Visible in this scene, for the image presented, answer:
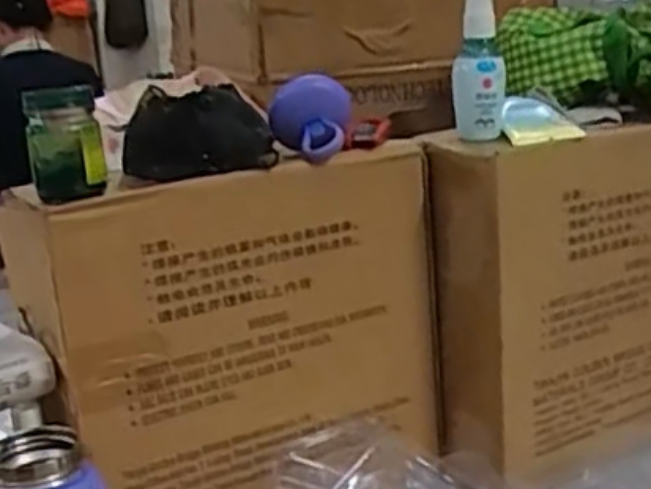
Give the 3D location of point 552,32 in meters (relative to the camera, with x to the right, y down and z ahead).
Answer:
(0.195, -0.182, 0.782)

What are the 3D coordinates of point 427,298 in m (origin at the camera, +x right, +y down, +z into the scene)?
(0.080, 0.042, 0.715)

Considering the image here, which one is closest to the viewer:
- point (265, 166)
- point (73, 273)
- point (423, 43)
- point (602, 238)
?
point (73, 273)

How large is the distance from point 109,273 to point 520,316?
298mm

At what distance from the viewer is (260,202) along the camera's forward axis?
24.55 inches

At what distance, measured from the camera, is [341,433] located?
2.294ft

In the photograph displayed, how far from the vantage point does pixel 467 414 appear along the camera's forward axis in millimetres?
725

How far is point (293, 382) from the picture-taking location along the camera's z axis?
67.0 centimetres

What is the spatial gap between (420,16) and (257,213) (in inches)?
14.71

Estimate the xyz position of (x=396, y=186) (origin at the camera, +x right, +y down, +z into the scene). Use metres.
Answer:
(0.053, -0.043, 0.681)

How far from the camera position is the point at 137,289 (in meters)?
0.593

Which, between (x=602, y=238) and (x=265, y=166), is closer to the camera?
(x=265, y=166)

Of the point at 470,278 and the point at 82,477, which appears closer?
the point at 82,477

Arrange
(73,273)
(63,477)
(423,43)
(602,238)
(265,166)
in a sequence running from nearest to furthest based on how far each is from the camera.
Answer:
1. (63,477)
2. (73,273)
3. (265,166)
4. (602,238)
5. (423,43)

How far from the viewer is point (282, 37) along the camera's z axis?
88.1 centimetres

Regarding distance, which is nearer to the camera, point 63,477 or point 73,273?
point 63,477

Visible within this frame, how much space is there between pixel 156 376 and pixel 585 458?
1.172 ft

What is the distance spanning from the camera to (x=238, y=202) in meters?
0.613

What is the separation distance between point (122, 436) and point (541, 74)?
0.451 meters

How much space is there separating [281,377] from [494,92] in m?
0.263

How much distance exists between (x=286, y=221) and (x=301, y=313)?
7.1 cm

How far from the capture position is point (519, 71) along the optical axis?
78.8 cm

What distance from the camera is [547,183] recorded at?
25.83 inches
